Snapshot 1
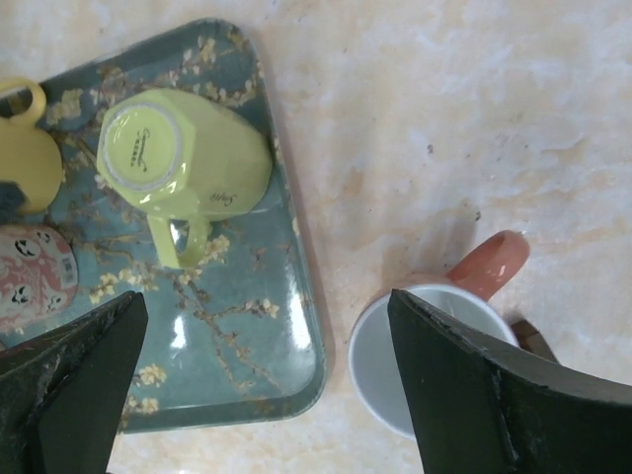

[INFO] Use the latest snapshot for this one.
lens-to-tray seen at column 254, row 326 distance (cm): 33.5
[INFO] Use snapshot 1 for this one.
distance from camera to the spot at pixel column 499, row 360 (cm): 8.9
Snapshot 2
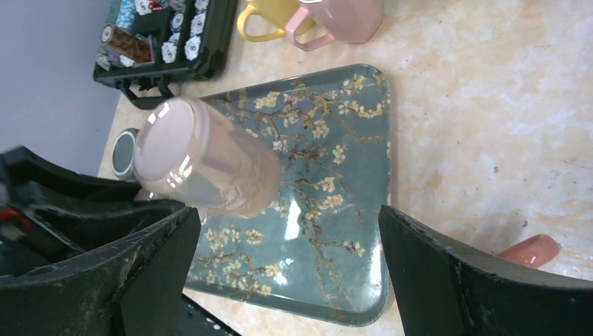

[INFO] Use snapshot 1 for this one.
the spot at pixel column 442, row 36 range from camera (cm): 30.0
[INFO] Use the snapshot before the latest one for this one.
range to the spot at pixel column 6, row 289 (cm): 28.8
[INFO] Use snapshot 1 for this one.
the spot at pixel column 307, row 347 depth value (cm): 32.9
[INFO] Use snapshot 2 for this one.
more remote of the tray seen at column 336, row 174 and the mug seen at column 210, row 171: tray
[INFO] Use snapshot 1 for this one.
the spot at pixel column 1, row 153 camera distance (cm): 30.2
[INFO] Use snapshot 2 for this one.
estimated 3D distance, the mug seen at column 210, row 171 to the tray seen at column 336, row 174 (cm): 18.9
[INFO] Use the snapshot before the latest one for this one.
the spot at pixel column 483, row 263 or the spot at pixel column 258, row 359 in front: spot at pixel column 483, row 263
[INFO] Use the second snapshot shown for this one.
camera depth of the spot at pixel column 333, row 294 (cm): 36.0
